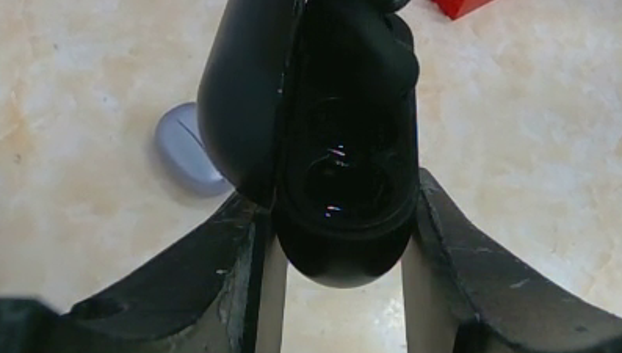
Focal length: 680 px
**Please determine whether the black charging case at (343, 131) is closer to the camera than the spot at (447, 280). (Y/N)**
N

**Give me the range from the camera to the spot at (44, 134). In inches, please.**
17

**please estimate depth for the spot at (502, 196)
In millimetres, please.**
470

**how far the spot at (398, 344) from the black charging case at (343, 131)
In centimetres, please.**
32

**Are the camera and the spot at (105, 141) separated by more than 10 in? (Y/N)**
Y

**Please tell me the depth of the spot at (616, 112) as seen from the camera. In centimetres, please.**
52

